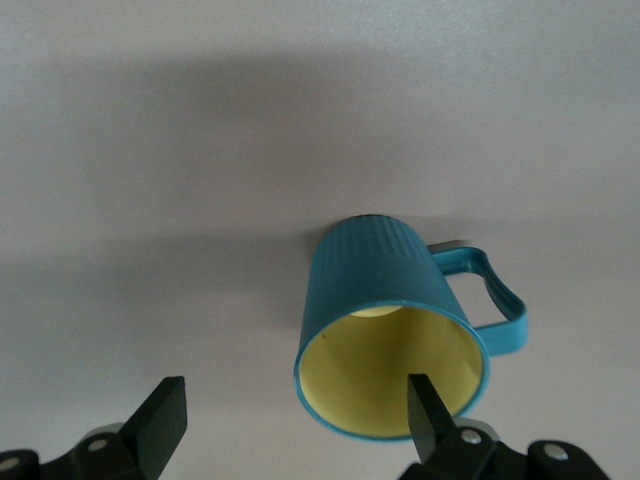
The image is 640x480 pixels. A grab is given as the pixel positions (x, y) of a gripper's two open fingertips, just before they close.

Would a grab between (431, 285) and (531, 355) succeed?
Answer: No

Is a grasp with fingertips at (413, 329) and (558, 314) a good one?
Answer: Yes

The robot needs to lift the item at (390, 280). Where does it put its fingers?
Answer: [[284, 310], [434, 384]]

